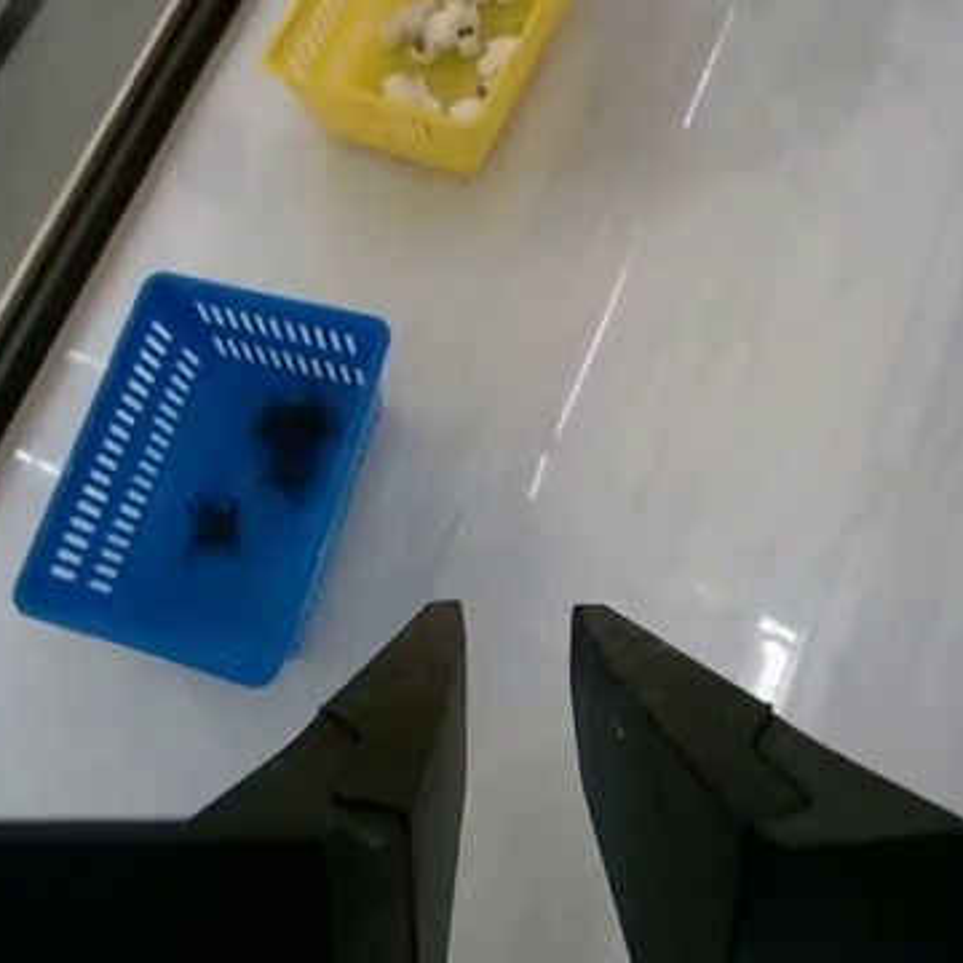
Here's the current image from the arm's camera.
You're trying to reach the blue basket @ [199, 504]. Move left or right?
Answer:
left
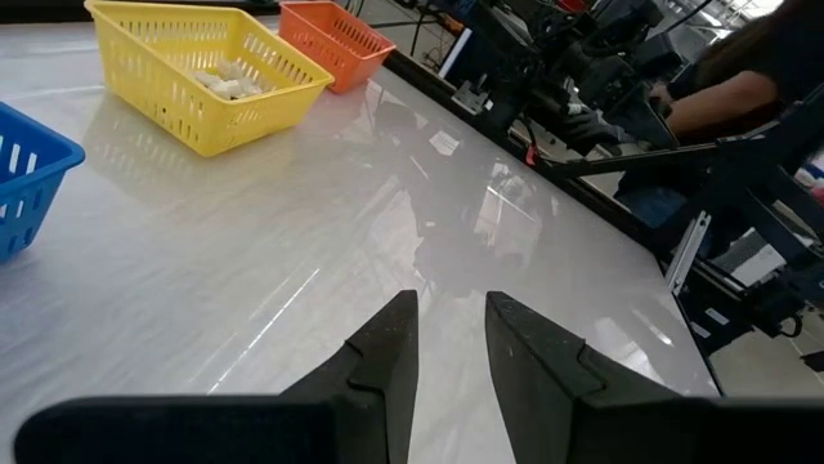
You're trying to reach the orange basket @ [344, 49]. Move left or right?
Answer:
left
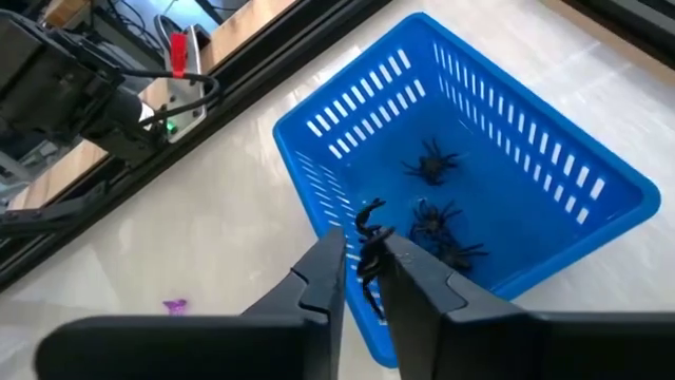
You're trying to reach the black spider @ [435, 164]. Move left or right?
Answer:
right
